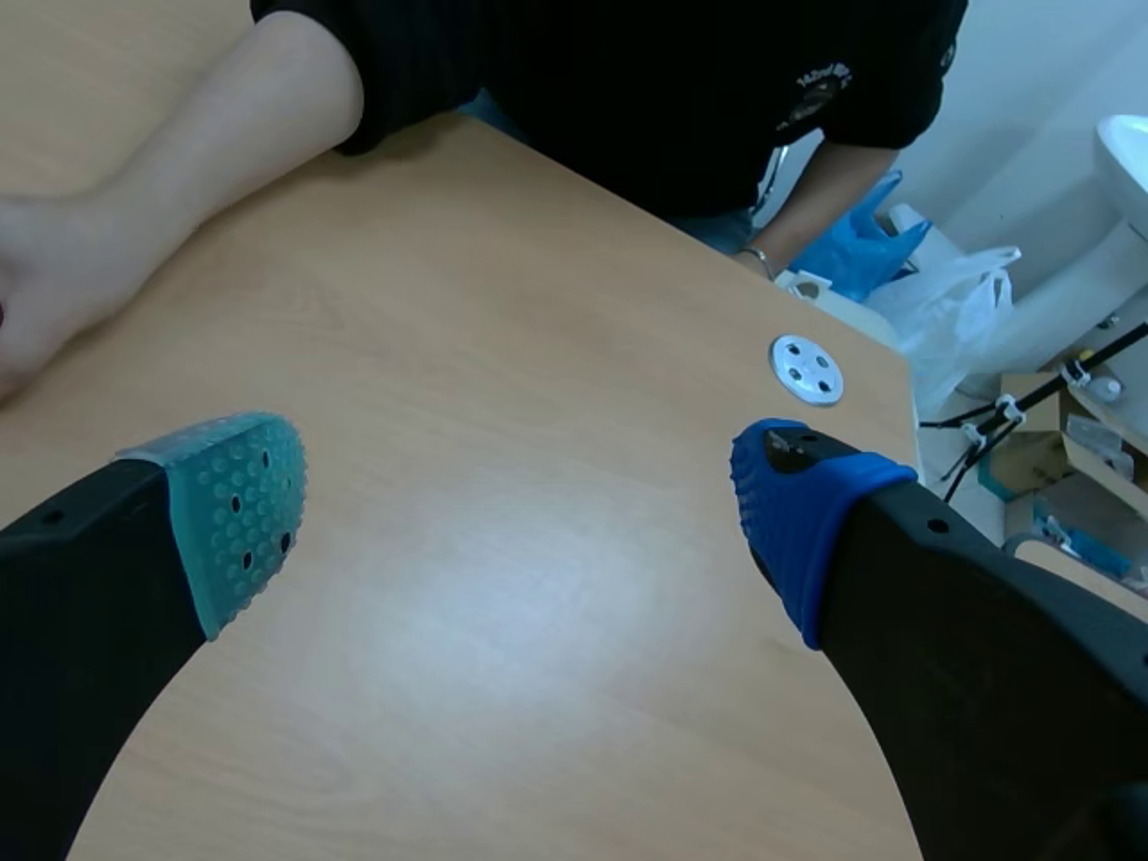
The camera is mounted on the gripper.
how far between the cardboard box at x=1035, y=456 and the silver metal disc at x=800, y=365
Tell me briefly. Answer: Straight line: 153.5 centimeters.
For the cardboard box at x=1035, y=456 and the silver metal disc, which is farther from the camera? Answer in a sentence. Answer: The cardboard box is further away.
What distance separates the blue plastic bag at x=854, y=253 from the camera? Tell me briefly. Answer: Approximately 172.6 centimeters.
